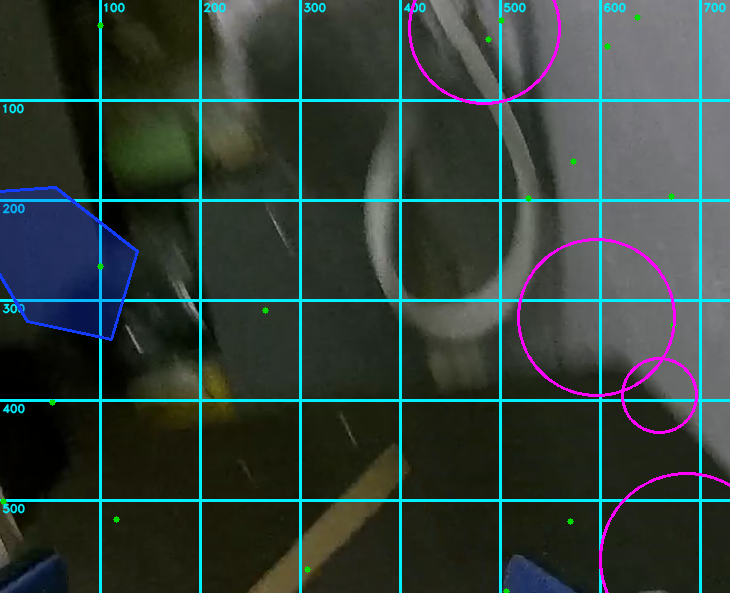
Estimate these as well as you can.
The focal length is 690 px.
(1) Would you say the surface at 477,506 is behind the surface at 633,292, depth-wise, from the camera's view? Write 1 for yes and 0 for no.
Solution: 0
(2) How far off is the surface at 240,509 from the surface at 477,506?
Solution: Approximately 6.0in.
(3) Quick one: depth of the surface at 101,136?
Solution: About 77.1in from the camera.
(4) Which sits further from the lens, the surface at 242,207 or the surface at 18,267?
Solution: The surface at 18,267.
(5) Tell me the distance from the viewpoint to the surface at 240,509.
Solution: It's about 16.8in away.
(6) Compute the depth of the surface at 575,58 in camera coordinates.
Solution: The depth is 22.5in.
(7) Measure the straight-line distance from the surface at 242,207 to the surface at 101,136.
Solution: Just about 41.4in.
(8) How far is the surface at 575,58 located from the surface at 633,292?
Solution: Around 8.3in, point to point.
